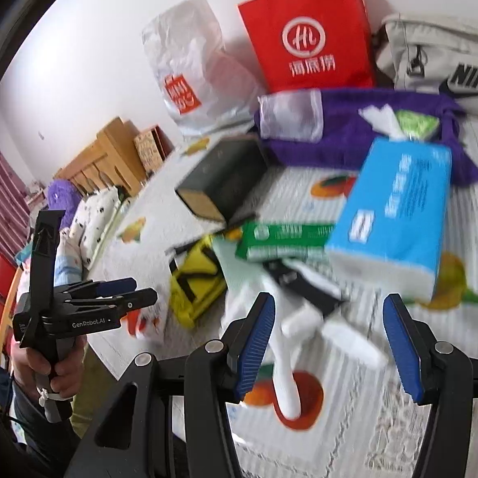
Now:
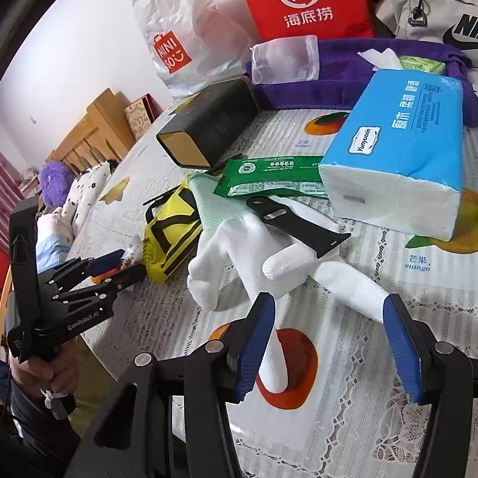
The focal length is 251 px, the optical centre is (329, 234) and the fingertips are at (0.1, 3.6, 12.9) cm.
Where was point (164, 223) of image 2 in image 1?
[188, 276]
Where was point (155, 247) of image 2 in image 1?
[183, 298]
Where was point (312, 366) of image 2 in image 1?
[319, 398]
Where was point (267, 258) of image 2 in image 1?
[283, 317]
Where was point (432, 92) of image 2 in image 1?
[422, 170]
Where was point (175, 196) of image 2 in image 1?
[197, 252]
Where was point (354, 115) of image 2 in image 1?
[353, 197]
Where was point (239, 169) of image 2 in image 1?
[255, 234]
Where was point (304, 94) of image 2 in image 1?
[309, 155]
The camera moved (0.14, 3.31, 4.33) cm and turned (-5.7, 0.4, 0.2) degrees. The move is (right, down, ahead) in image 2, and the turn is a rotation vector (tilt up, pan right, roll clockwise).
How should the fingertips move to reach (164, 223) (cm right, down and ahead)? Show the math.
In image 1: (188, 276)
Lens distortion: too large to triangulate
Estimated depth: about 20.7 cm
Right of the camera: about -16.1 cm
Down from the camera: about -1.1 cm
Offset = (right, down, depth) - fingertips = (-16.1, -1.1, 20.7) - (0.1, 3.6, 12.9) = (-16.2, -4.7, 7.8) cm
Would closing now pinch that exact spot? no
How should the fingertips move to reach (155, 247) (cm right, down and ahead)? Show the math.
In image 1: (183, 298)
Lens distortion: too large to triangulate
Estimated depth: about 19.1 cm
Right of the camera: about -16.0 cm
Down from the camera: about 1.1 cm
Offset = (right, down, depth) - fingertips = (-16.0, 1.1, 19.1) - (0.1, 3.6, 12.9) = (-16.1, -2.5, 6.2) cm
Would closing now pinch that exact spot? no
